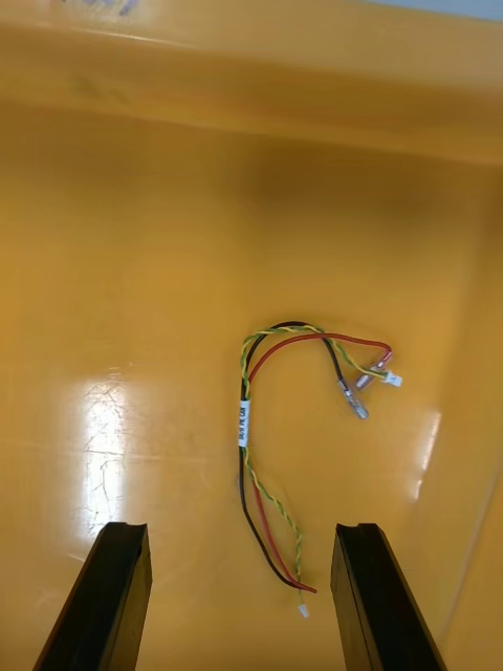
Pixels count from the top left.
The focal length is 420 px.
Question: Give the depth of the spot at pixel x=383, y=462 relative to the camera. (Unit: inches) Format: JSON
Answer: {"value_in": 8.0}

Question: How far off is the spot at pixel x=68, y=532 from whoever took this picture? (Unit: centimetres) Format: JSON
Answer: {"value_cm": 20.9}

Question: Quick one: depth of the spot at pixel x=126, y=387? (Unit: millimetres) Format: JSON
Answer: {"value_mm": 189}

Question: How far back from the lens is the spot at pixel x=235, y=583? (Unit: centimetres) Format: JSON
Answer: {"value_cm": 22.0}

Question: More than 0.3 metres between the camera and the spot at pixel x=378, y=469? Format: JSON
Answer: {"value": false}

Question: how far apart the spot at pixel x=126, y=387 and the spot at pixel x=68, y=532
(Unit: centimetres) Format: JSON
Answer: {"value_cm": 8.6}

